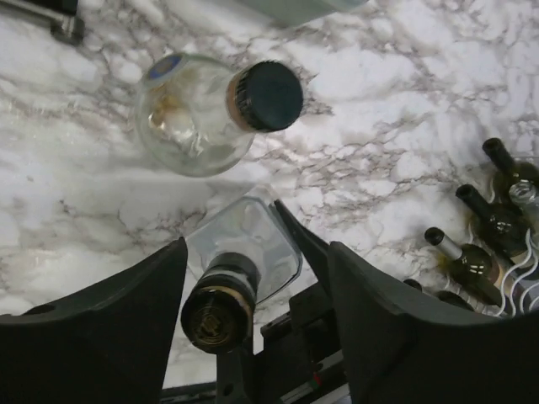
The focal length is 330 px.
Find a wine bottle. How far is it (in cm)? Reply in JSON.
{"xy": [502, 229], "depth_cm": 55.9}
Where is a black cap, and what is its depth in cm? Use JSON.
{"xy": [268, 94], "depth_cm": 13.3}
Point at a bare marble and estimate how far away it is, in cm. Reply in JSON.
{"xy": [410, 80], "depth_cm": 50.3}
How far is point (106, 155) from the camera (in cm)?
33.4
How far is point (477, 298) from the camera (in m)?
0.591
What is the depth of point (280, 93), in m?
0.135
